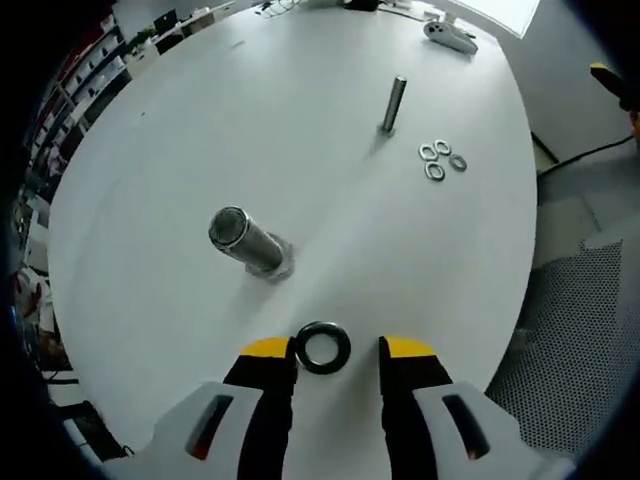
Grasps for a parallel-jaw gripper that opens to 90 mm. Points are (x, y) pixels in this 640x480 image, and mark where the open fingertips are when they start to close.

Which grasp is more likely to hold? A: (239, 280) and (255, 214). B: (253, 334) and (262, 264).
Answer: A

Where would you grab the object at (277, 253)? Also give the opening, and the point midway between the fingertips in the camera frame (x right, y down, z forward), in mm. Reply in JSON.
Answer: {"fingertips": [[230, 268], [274, 222]], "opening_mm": 34, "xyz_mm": [-42, 1, 104]}

